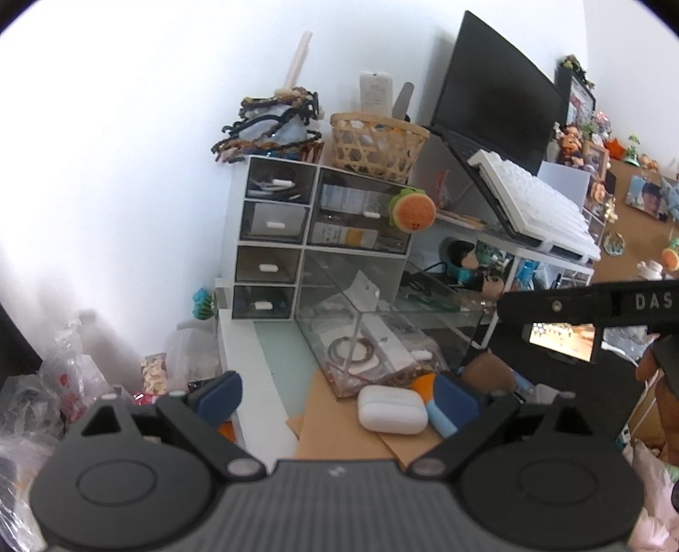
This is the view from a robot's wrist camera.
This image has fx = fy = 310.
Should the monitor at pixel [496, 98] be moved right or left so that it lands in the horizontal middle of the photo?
left
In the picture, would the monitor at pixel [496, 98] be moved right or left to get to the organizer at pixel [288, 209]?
left
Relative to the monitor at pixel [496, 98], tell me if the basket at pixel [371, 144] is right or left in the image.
left
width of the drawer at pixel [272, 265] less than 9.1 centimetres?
yep
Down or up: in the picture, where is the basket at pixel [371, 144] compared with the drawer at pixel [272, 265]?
up
